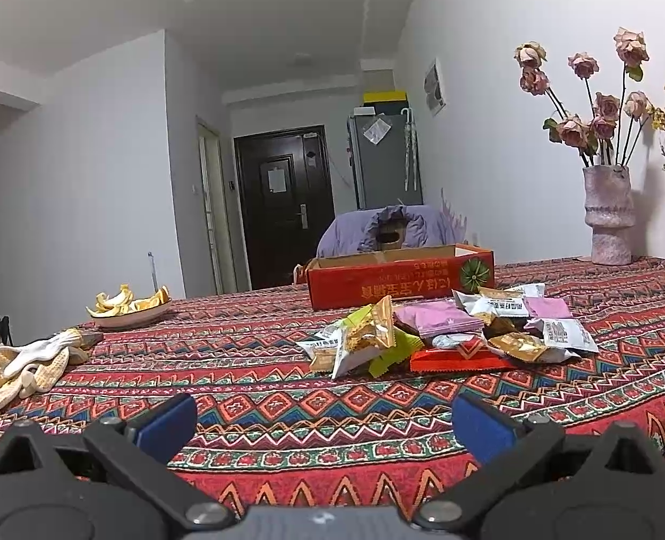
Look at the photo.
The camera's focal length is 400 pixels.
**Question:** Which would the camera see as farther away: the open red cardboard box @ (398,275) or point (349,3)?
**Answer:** point (349,3)

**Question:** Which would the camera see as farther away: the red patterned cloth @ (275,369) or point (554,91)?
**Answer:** point (554,91)

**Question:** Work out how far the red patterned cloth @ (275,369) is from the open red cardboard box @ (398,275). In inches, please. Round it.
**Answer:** 13 in

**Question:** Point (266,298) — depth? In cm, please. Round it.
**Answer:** 85 cm

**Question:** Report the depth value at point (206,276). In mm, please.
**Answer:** 3582 mm

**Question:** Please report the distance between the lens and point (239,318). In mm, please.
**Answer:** 685 mm

